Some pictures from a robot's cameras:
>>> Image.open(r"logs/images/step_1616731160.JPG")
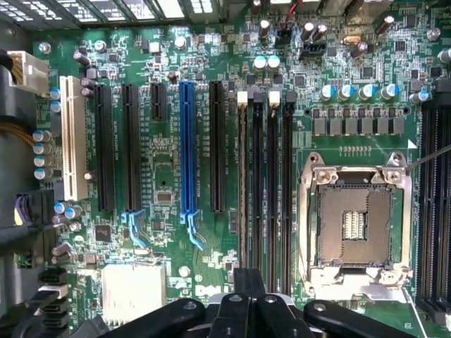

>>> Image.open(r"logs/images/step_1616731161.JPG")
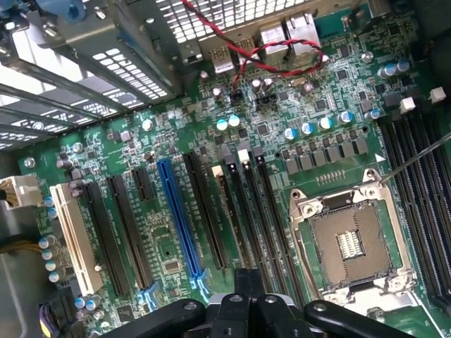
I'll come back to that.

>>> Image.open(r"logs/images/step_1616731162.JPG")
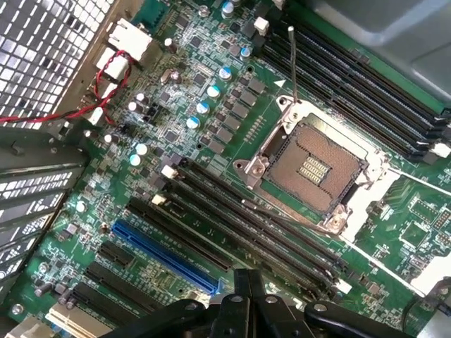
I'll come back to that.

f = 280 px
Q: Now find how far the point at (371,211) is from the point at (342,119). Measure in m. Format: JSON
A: {"result_m": 0.070}
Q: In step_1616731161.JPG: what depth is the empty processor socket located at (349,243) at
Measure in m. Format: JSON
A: {"result_m": 0.207}
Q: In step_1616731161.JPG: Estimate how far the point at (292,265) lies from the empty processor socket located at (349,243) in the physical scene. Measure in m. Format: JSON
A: {"result_m": 0.046}
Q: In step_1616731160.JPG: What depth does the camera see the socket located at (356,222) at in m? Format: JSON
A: {"result_m": 0.194}
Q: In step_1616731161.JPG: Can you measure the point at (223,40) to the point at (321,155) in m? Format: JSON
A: {"result_m": 0.105}
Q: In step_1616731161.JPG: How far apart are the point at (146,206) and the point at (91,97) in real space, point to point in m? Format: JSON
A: {"result_m": 0.091}
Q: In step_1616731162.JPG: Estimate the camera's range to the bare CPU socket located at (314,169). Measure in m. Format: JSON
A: {"result_m": 0.205}
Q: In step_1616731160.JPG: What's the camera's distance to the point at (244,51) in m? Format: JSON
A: {"result_m": 0.194}
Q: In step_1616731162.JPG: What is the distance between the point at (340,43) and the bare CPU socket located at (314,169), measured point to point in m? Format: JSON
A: {"result_m": 0.092}
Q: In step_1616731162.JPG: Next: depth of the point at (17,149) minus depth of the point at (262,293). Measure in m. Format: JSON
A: {"result_m": 0.034}
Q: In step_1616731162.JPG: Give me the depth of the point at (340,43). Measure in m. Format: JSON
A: {"result_m": 0.196}
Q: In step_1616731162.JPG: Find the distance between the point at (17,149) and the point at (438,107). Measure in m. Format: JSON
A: {"result_m": 0.274}
